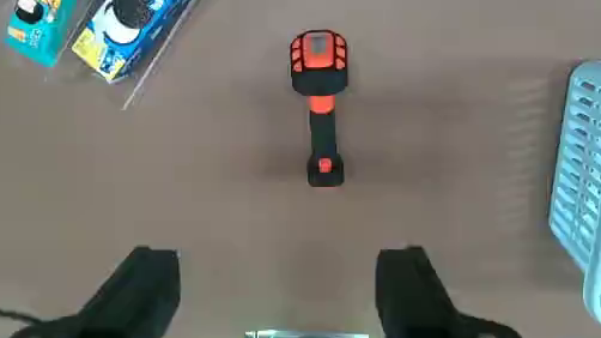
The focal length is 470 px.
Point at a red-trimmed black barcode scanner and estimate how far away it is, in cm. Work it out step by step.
Location: (319, 50)
Opposite edges: (319, 30), (319, 186)
Size in pixels = 186 - 30 = 156 px
Actual size ≈ 19.8 cm
Distance from the camera = focal length · actual size / size in pixels = 470 · 19.8 / 156 = 59.7 cm
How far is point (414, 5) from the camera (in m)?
0.60
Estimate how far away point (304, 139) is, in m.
0.65
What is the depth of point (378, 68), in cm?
62.7
